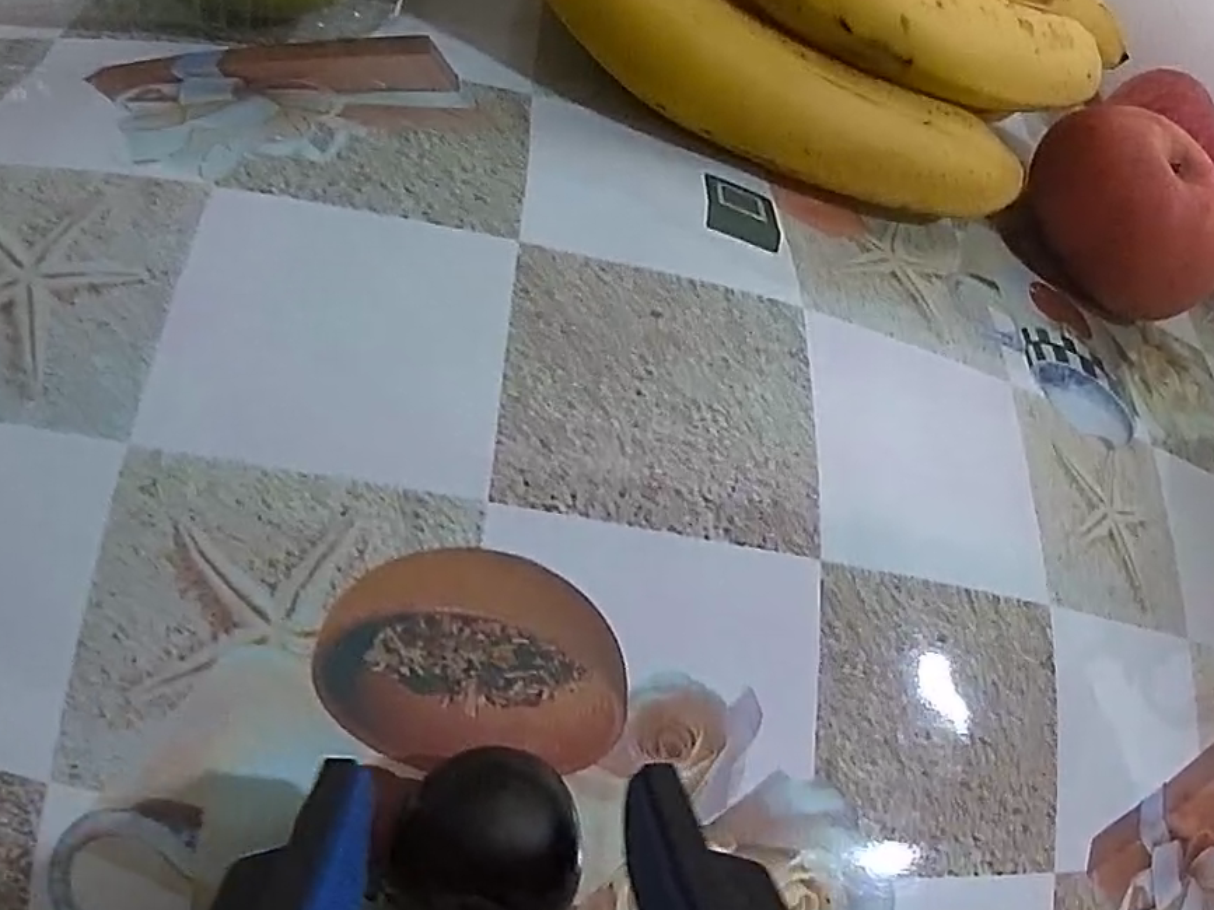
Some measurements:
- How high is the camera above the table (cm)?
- ~13.8cm
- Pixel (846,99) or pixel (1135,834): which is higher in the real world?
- Pixel (846,99)
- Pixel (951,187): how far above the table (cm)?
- ~1.6cm
